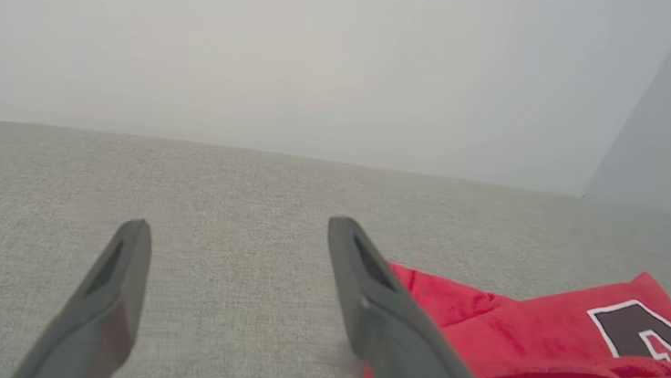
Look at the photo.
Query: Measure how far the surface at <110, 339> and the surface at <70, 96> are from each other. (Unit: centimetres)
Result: Straight line: 59.6 centimetres.
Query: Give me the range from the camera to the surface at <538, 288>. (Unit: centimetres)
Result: Around 33.1 centimetres.
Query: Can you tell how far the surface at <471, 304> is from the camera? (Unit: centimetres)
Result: Close to 28.1 centimetres.
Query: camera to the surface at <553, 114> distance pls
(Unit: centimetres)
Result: 73.7 centimetres from the camera.
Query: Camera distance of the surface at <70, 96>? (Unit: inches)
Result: About 21.8 inches from the camera.
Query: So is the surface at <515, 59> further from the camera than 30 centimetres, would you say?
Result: Yep
